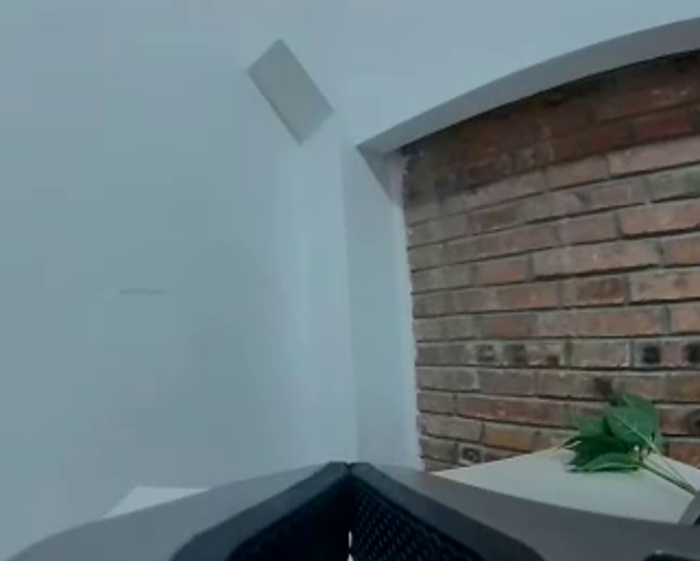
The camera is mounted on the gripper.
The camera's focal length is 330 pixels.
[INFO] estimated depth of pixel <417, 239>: 0.809 m
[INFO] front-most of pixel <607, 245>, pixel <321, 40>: pixel <607, 245>
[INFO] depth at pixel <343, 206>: 0.716 m
